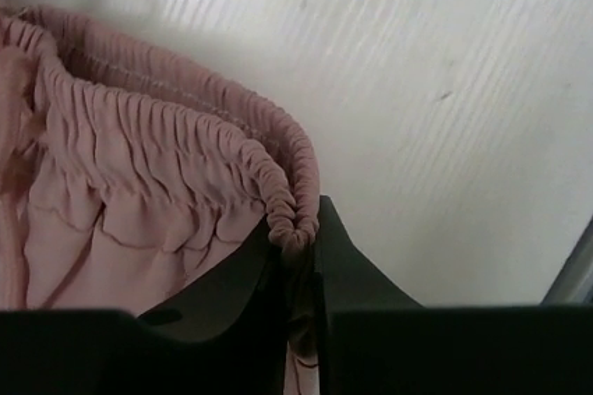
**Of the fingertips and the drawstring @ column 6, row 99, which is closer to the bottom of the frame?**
the fingertips

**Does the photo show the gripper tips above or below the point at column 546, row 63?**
below

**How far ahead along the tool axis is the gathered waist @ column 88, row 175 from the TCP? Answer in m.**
0.031m

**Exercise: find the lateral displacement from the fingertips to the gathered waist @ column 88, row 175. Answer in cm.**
7.5cm left

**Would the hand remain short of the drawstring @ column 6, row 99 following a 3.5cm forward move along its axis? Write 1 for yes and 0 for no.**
1

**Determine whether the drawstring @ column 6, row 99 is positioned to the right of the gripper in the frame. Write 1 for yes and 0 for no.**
0

